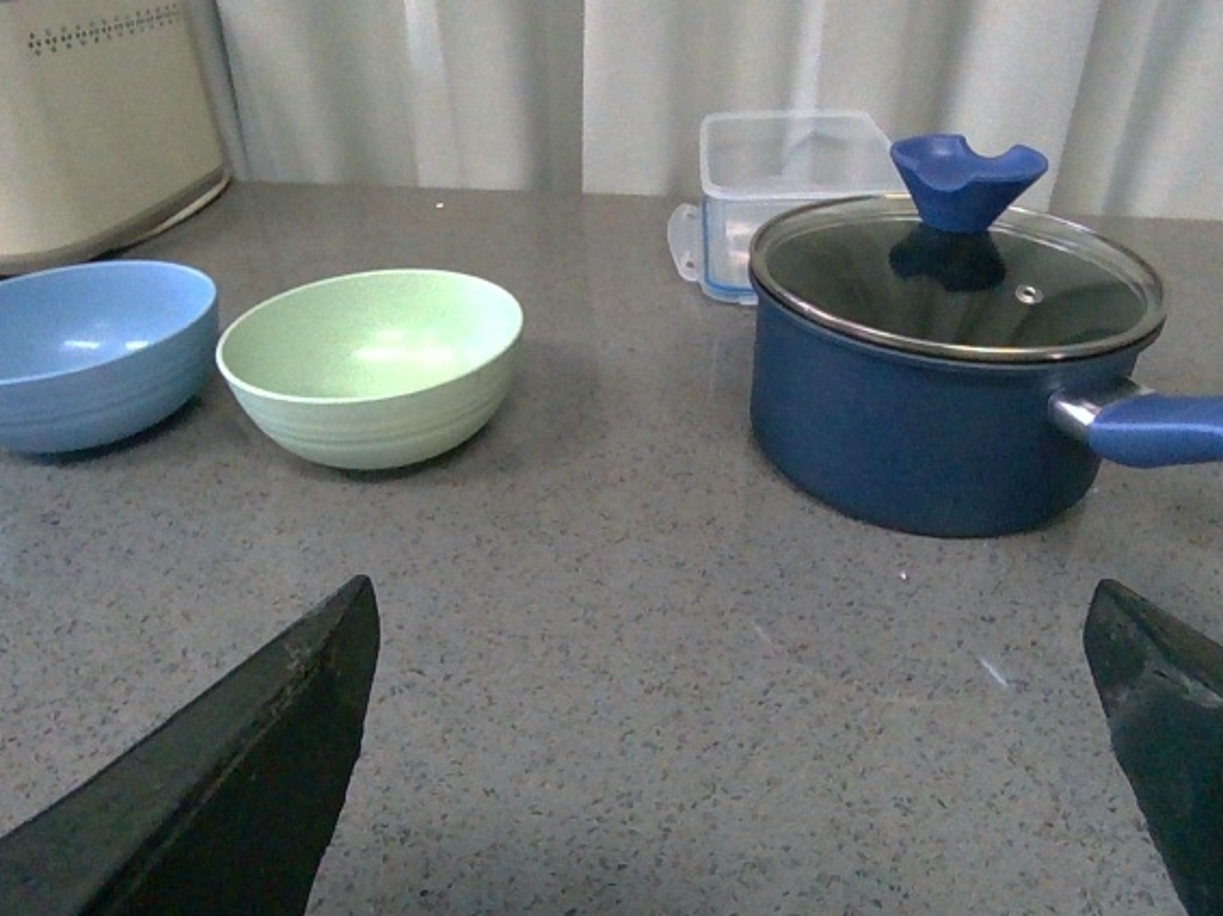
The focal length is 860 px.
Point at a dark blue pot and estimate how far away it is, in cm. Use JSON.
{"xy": [949, 387], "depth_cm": 29.7}
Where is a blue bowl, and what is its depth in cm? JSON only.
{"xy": [78, 348], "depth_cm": 44.2}
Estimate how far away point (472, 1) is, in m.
0.664
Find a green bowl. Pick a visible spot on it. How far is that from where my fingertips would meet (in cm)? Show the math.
Where the fingertips would meet: at (712, 601), depth ≈ 10.0 cm
Green bowl: at (374, 361), depth ≈ 43.3 cm
Forward = object depth − fingertip depth = 43.3 − 10.0 = 33.3 cm
Right of the fingertips ≈ -14.4 cm
Down from the fingertips ≈ -4.6 cm
Straight-line distance = √(forward² + right² + down²) = √(33.3² + (-14.4)² + (-4.6)²) = 36.6 cm
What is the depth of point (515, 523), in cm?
35.0
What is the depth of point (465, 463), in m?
0.386
